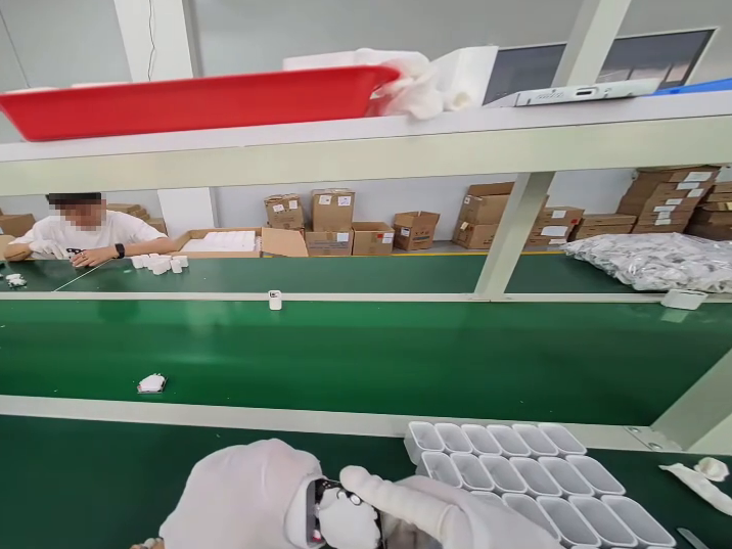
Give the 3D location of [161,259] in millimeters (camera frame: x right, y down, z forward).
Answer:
(-661, -71, 939)

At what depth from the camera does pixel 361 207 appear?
340.9 cm

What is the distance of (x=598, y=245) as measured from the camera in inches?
48.54

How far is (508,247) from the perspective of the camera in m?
0.84

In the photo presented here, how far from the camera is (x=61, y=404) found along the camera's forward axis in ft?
1.24

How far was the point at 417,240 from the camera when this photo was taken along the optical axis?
385.5cm

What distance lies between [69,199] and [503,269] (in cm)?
132.4

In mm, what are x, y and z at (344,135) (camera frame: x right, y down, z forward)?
(-19, -146, 277)

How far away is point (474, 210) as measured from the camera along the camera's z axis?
13.129 feet

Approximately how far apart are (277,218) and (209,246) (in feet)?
5.84

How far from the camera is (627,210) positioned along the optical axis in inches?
189.46

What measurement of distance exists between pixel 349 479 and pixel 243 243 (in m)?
1.42

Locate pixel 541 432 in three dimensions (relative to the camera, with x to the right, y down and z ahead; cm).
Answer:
(18.3, 23.5, 44.5)

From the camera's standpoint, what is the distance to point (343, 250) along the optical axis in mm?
3498

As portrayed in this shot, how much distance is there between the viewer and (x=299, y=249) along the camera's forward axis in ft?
4.54
